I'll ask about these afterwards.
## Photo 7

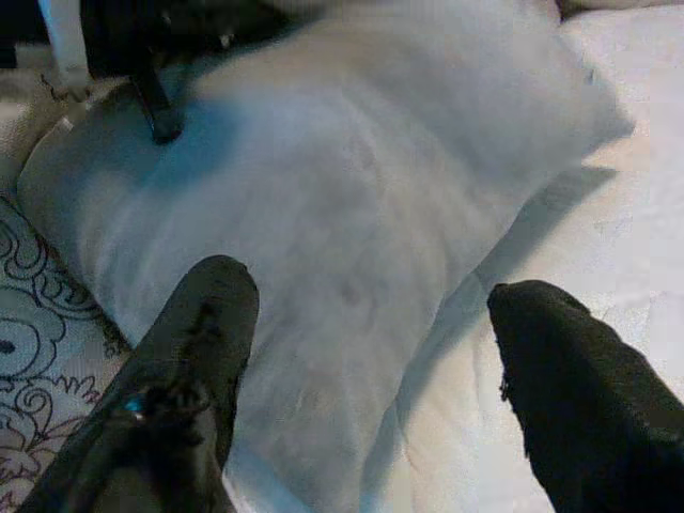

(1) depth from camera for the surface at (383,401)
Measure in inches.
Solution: The camera is separated from the surface at (383,401) by 8 inches.
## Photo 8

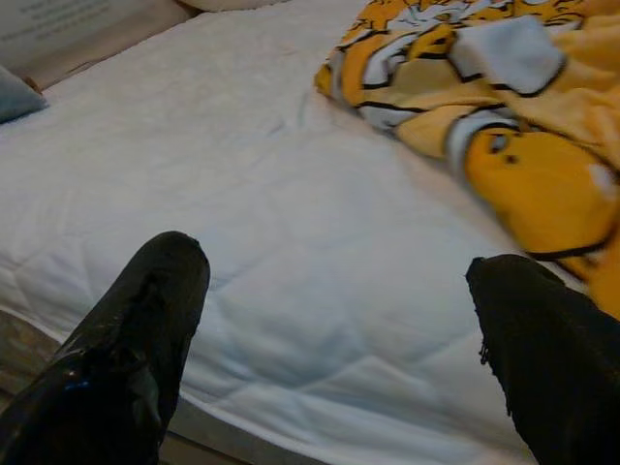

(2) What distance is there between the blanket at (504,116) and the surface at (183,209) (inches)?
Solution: distance from the blanket at (504,116) to the surface at (183,209) is roughly 13 inches
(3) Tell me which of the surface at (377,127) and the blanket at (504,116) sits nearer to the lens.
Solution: Comparing the surface at (377,127) and the blanket at (504,116), the smaller distance from the camera belongs to the blanket at (504,116).
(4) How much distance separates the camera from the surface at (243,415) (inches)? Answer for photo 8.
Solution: The estimated depth of the surface at (243,415) from the camera is 13 inches.
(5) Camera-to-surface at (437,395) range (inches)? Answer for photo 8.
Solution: The surface at (437,395) is at a depth of 10 inches.
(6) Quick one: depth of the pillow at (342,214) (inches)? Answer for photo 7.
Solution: In camera coordinates, the pillow at (342,214) has a depth of 7 inches.
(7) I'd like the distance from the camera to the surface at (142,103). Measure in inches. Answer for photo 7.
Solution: The distance between the lens and the surface at (142,103) is 8 inches.
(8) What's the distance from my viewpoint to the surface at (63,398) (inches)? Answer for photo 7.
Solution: From the look of it, the surface at (63,398) is 9 inches from the camera.
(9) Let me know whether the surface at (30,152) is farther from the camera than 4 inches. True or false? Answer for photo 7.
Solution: True
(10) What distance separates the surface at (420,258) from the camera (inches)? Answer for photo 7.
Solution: Along the camera's viewing axis, the surface at (420,258) is 8 inches out.
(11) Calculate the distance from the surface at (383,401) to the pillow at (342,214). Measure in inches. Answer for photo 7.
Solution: From the surface at (383,401) to the pillow at (342,214) it is 3 inches.
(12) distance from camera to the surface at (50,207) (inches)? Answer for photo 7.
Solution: The photo places the surface at (50,207) at a depth of 8 inches.
